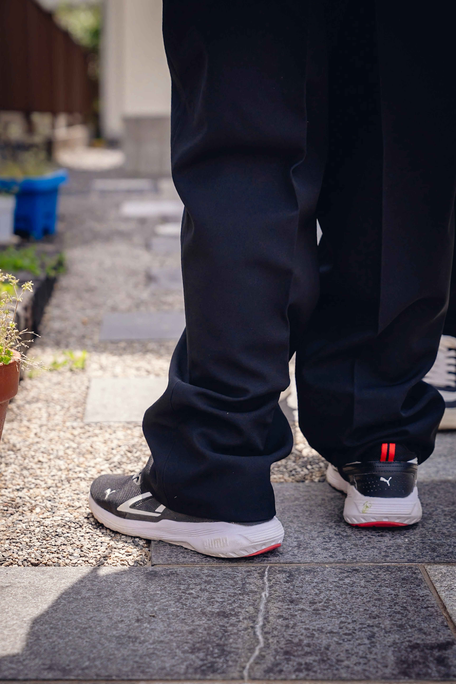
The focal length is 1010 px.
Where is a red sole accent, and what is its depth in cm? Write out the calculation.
Position in the image: (379, 524)
Opposite edges: (351, 524), (407, 524)
Apparent size = 407 - 351 = 56 px
Physical size ≈ 8.0 cm
Depth = focal length × physical size / apparent size = 1010 × 8.0 / 56 = 144.3 cm
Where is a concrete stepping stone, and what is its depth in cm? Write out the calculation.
Position in the image: (142, 325)
Opposite edges: (100, 328), (184, 323)
Apparent size = √((184 - 100)² + (328 - 323)²) = 84 px
Physical size ≈ 21.1 cm
Depth = focal length × physical size / apparent size = 1010 × 21.1 / 84 = 253.7 cm
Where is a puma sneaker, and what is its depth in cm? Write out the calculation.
Position in the image: (175, 526)
Opposite edges: (89, 496), (279, 546)
Apparent size = √((279 - 89)² + (546 - 496)²) = 196 px
Physical size ≈ 27.1 cm
Depth = focal length × physical size / apparent size = 1010 × 27.1 / 196 = 139.6 cm
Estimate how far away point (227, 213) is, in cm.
128.3
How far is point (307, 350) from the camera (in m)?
1.469
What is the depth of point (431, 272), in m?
1.388
